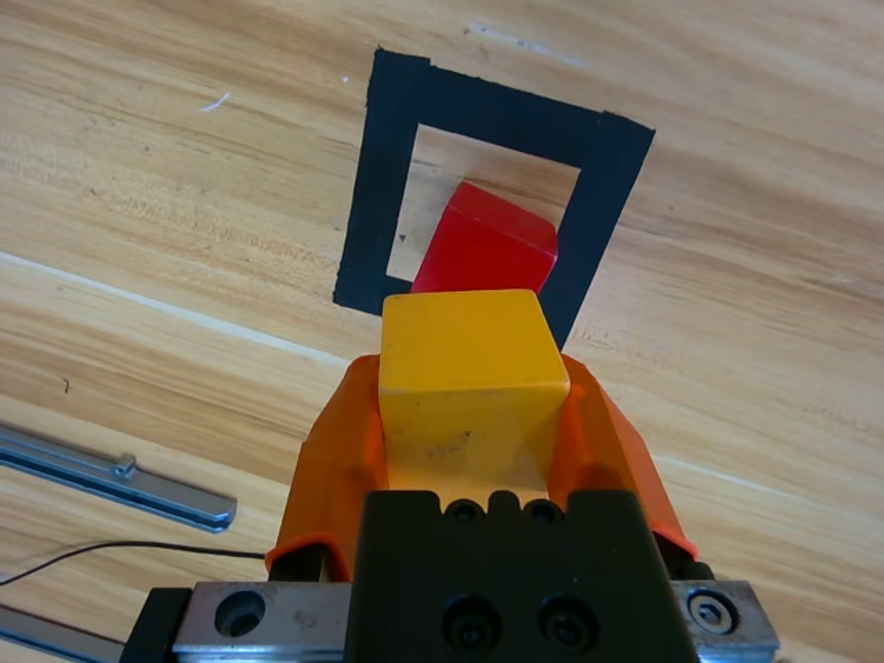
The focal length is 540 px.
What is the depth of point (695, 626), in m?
0.075
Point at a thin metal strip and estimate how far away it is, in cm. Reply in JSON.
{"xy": [111, 475], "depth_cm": 30.2}
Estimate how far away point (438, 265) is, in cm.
18.0
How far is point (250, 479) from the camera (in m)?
0.301
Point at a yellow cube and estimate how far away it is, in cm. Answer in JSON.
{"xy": [474, 366], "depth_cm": 12.2}
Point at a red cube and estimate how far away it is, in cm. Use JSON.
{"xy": [485, 247], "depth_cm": 17.5}
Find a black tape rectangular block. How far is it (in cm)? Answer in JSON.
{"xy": [390, 181], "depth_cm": 21.1}
